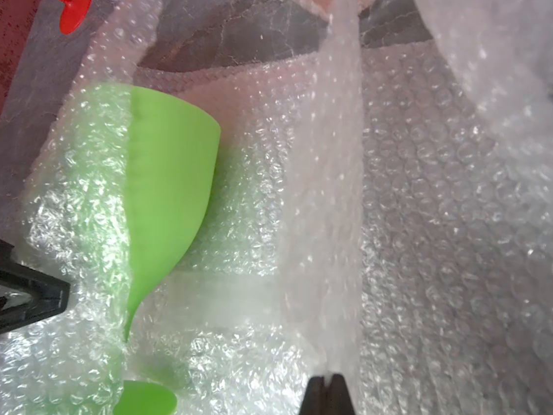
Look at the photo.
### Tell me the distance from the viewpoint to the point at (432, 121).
It's roughly 0.17 m from the lens.

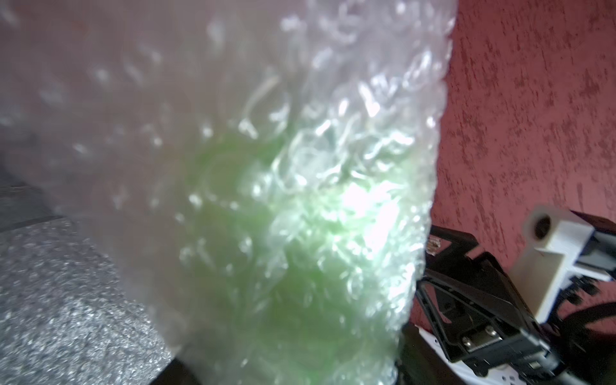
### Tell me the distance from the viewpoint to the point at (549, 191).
It's roughly 0.48 m from the lens.

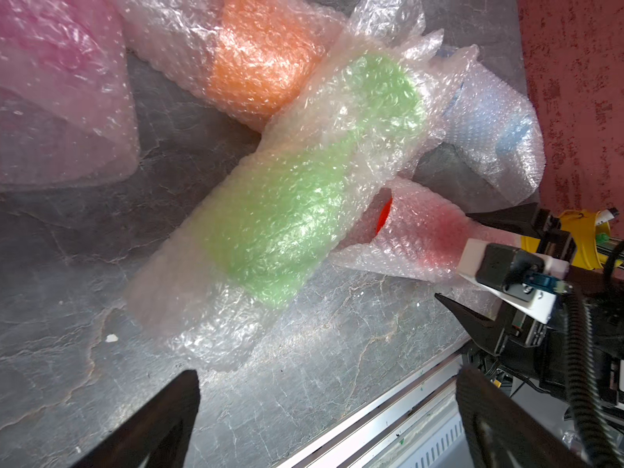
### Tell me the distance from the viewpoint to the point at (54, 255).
It's roughly 0.19 m from the lens.

